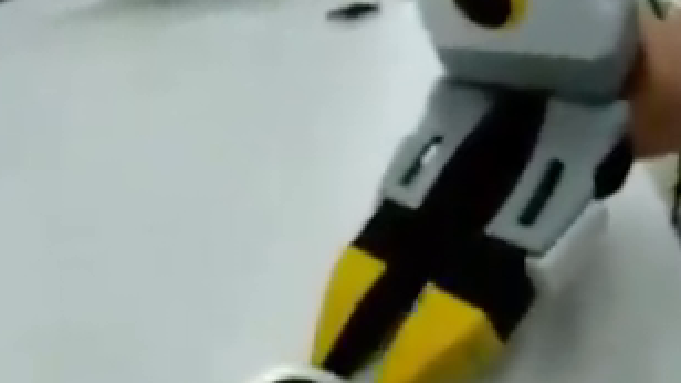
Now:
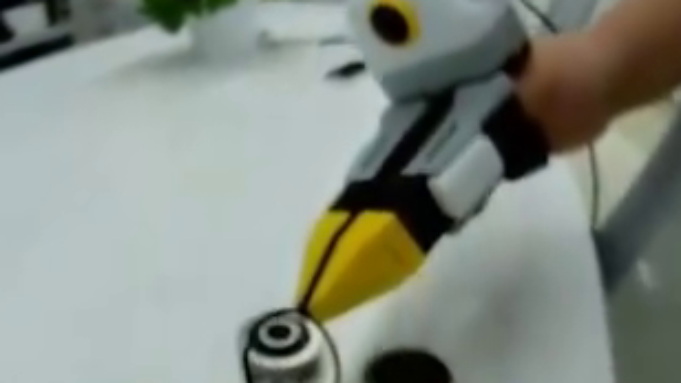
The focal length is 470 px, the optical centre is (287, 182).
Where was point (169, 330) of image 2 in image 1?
[127, 381]
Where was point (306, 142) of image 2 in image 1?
[313, 90]
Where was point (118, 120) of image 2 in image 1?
[78, 61]
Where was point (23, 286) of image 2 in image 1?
out of view
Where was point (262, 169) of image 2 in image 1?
[258, 121]
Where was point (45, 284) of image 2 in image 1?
out of view
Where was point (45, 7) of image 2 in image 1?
out of view
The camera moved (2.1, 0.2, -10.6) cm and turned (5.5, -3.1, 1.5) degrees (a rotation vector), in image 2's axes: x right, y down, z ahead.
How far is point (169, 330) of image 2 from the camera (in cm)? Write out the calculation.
Match in image 1: (127, 381)
Lens distortion: too large to triangulate
Depth: about 24.9 cm
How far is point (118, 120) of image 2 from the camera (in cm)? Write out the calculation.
Match in image 1: (78, 61)
Lens distortion: too large to triangulate
Depth: about 58.8 cm
